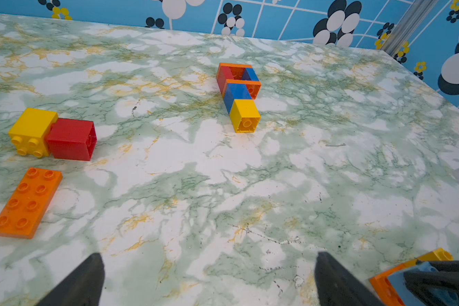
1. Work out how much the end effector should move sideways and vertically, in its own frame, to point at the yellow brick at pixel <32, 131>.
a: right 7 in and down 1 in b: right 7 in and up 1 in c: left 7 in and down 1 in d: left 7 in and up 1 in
c
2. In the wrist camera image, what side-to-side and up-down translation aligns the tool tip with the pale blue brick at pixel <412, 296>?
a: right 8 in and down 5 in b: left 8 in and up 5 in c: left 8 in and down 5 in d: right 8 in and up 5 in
a
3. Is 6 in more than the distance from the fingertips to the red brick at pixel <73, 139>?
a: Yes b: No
b
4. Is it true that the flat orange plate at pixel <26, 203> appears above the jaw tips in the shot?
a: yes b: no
a
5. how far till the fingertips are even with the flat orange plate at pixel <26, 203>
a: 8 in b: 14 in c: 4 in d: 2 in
c
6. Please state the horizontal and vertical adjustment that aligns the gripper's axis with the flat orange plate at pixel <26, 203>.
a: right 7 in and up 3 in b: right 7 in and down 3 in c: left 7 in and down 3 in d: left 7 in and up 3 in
c
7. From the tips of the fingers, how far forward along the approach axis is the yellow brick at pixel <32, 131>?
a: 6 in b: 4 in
a
